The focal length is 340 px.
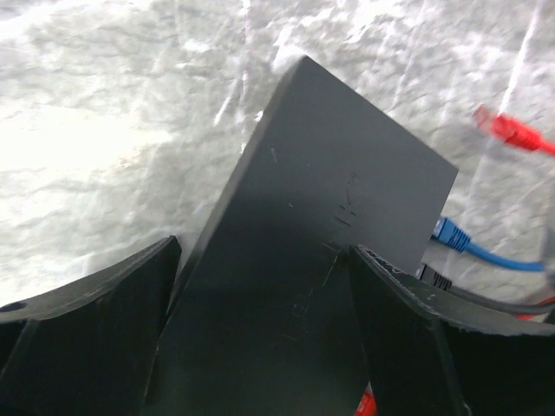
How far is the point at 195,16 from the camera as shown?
15.5cm

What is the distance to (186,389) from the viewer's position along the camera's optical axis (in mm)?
131

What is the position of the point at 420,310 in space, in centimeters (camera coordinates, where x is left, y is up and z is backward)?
(-3.3, -2.3, -7.8)

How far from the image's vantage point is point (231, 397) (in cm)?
13.8

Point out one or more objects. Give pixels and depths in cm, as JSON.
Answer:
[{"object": "blue plug", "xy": [450, 234], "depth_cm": 19.7}, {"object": "loose red plug", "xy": [512, 129], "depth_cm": 21.4}, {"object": "matte-black switch box", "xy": [330, 173], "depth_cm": 15.0}]

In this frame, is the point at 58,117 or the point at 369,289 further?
the point at 58,117

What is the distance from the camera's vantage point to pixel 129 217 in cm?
14.8

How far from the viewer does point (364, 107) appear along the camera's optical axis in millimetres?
159

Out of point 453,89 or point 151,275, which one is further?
point 453,89

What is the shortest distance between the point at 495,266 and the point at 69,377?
0.237 m

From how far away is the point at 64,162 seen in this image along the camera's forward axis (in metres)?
0.139

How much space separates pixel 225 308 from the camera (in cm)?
13.5

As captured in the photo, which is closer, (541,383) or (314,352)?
(541,383)

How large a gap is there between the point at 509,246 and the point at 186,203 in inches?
8.18

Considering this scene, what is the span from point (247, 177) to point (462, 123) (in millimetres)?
149

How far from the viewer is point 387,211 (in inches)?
6.42

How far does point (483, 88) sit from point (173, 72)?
0.187m

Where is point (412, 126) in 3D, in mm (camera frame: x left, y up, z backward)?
(-78, 48, -194)
